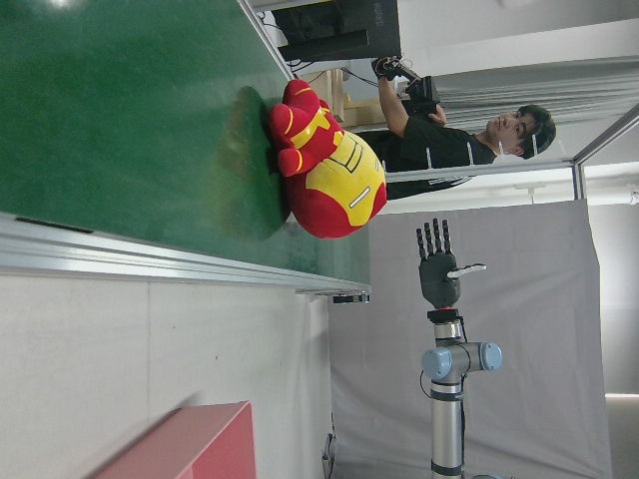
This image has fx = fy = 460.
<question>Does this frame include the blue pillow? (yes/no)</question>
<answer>No</answer>
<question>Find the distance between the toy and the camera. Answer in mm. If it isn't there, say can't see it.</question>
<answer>Approx. 526 mm</answer>
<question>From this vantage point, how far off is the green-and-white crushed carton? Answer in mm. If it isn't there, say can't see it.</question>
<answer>can't see it</answer>
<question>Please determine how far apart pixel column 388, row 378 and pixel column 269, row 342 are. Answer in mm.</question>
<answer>Approx. 738 mm</answer>
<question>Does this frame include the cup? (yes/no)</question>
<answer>No</answer>
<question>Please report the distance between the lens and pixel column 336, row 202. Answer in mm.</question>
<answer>Approx. 541 mm</answer>
